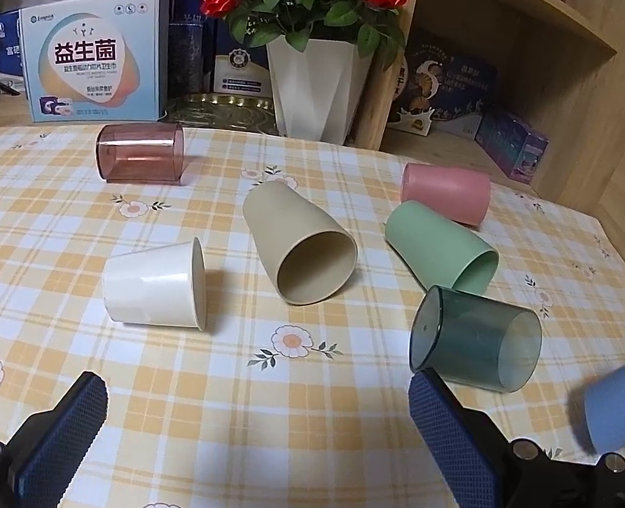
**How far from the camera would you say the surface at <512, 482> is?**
6.3 centimeters.

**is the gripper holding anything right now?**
no, nothing

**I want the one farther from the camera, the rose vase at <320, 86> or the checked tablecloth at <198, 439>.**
The rose vase.

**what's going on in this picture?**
several colored cups lie on their sides on a checked, flowery tablecloth, with a potted plant with red flowers and some boxes behind them and two dark gripper fingers in front.

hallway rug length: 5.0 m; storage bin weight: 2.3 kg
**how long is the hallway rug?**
the hallway rug is 5.0 m long.

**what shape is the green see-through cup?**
roughly cylindrical

